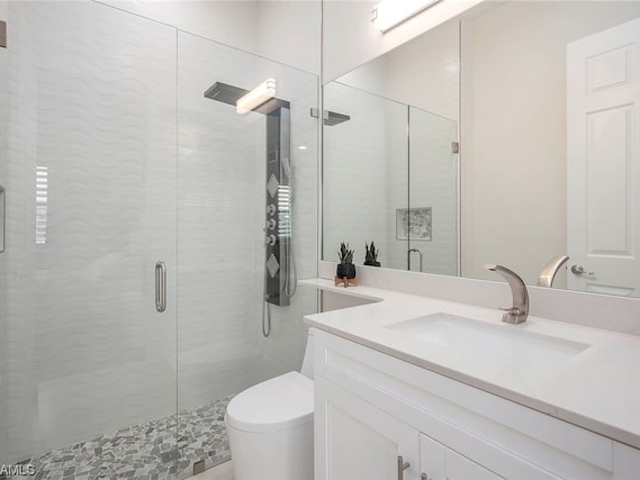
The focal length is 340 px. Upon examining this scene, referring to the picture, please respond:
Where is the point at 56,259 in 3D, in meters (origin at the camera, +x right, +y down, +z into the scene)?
(-1.31, 0.09, 1.71)

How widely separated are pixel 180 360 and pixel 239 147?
1331mm

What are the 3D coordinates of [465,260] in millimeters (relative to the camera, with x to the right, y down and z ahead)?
(560, 78, 1320)

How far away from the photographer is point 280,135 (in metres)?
2.22

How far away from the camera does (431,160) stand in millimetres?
1465

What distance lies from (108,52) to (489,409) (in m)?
2.32

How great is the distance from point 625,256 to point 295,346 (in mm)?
1650

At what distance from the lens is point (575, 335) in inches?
36.0

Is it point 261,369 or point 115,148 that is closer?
point 115,148

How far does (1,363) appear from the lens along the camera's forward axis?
1.45 meters

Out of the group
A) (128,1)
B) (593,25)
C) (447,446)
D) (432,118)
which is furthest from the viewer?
(128,1)

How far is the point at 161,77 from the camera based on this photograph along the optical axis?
1966 mm

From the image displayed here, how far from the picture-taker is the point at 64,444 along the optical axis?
1711 millimetres

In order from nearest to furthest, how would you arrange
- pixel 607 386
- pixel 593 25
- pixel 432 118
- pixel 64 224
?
pixel 607 386 < pixel 593 25 < pixel 432 118 < pixel 64 224

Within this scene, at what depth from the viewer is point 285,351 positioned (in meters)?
2.15

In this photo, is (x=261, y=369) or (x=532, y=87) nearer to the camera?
(x=532, y=87)

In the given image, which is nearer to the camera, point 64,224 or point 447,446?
point 447,446

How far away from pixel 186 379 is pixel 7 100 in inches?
63.7

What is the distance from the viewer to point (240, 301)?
2.22 metres

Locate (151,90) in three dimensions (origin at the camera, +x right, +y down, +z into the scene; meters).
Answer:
(-0.96, -0.85, 1.94)

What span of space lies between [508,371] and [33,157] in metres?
2.09

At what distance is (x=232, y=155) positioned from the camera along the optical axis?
2.16 m

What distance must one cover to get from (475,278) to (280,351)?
1334mm
